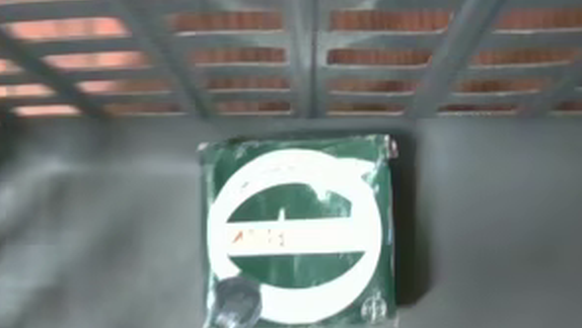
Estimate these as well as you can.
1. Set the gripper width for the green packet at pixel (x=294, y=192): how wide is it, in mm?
63 mm
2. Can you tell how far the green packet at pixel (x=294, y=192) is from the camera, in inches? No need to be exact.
8 in
